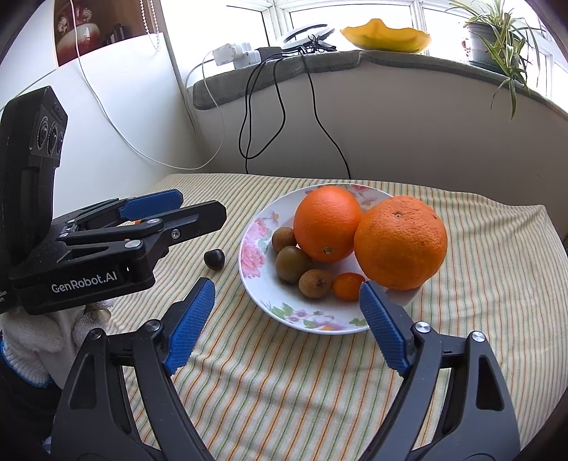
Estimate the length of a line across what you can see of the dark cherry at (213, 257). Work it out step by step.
Real span ≈ 2.4 cm
Edge pixels: (212, 249), (217, 271)
Apparent span = √((217 - 212)² + (271 - 249)²) = 23 px
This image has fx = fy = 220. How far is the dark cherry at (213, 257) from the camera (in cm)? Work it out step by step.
Depth = focal length · real span / apparent span = 220 · 2.4 / 23 = 23.0 cm
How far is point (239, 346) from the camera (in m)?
0.164
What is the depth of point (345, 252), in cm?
17.5
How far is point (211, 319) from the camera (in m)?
0.189
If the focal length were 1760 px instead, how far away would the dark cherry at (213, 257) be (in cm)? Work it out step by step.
Depth = focal length · real span / apparent span = 1760 · 2.4 / 23 = 183.7 cm
